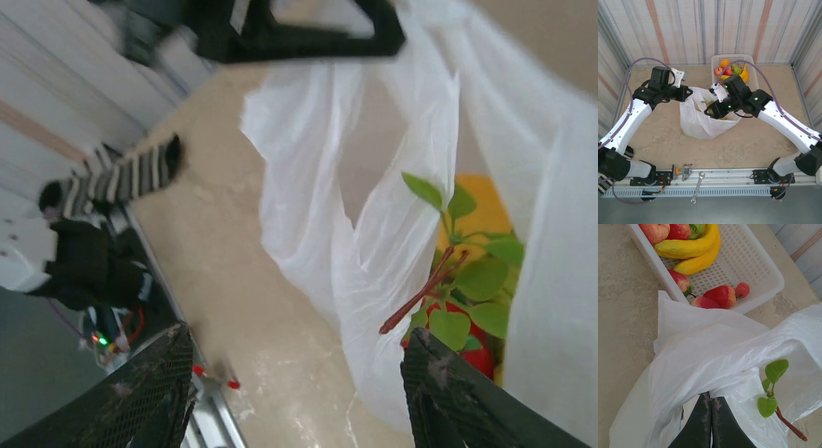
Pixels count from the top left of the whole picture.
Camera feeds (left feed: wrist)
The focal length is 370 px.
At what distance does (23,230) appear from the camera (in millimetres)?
353

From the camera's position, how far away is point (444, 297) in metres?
0.196

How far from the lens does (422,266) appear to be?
18.0 centimetres

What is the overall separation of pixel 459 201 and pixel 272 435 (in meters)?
0.317

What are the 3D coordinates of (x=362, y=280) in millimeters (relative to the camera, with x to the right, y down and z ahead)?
(35, 31, 196)

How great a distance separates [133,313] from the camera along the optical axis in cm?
48.1

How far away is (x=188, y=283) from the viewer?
1.585ft

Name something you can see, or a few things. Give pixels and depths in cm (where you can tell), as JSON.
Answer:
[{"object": "fruits", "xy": [481, 220]}, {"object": "leafy sprig", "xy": [464, 281], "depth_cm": 19.7}]

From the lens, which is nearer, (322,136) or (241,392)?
(322,136)

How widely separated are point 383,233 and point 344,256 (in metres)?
0.027

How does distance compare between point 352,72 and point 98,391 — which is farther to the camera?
point 352,72

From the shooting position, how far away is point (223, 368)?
419 millimetres

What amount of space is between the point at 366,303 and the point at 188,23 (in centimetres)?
15.9

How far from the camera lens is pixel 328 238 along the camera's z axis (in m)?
0.211

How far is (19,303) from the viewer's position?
60.2 centimetres

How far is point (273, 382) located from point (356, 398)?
91 millimetres

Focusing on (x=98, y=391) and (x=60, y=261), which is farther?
(x=60, y=261)

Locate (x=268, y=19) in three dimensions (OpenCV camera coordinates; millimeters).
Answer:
(-12, -85, 153)
